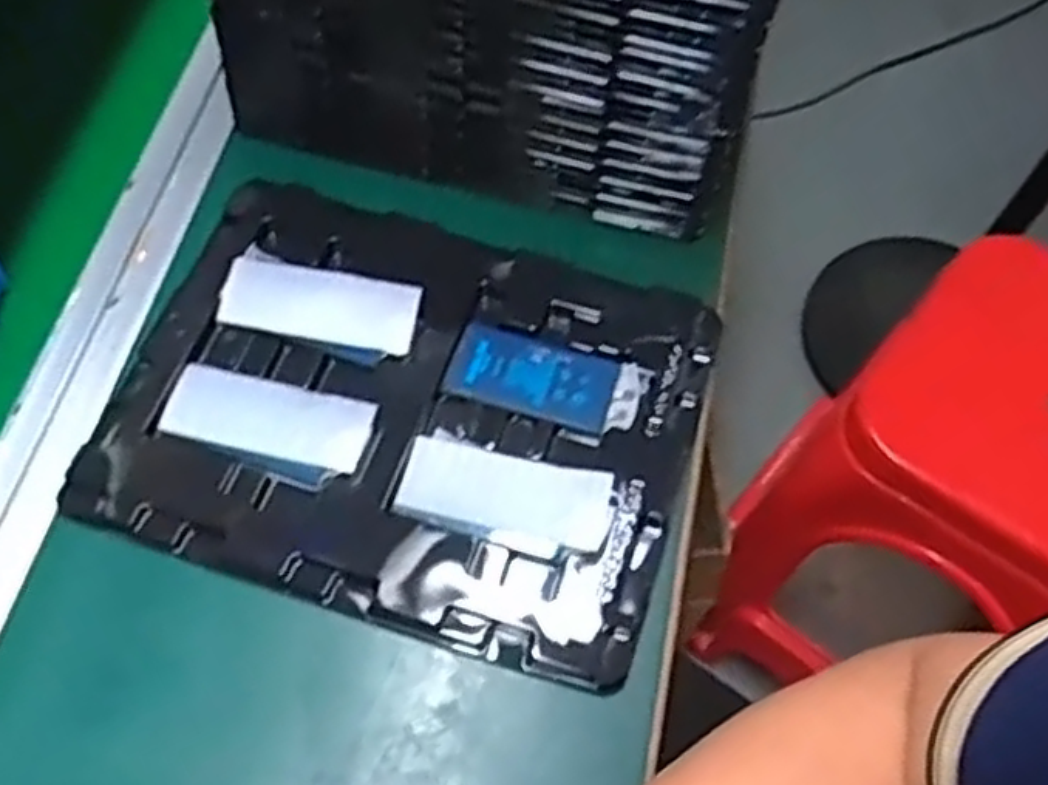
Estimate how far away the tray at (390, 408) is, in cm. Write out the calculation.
Edge pixels: (144, 342), (676, 508)
Actual size ~ 28.0 cm
Apparent size = sqrt((676 - 144)**2 + (508 - 342)**2) = 557 px
Focal length ~ 1020 px
Distance = focal length * actual size / apparent size = 1020 * 28.0 / 557 = 51.3 cm
